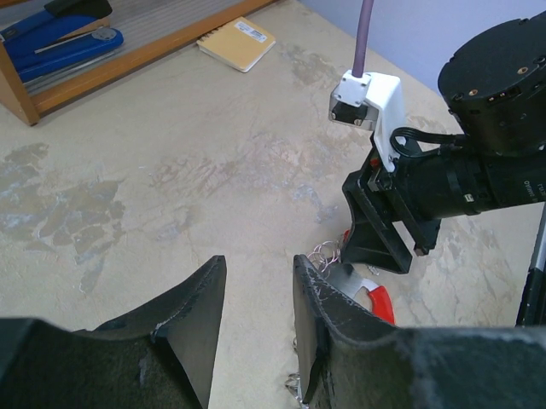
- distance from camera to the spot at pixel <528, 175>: 208 mm.
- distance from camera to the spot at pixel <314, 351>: 73 mm.
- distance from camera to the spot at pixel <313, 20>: 589 mm.
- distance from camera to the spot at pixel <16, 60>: 350 mm.
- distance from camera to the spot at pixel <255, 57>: 485 mm.
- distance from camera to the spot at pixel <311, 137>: 441 mm.
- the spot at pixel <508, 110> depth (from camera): 170 mm.
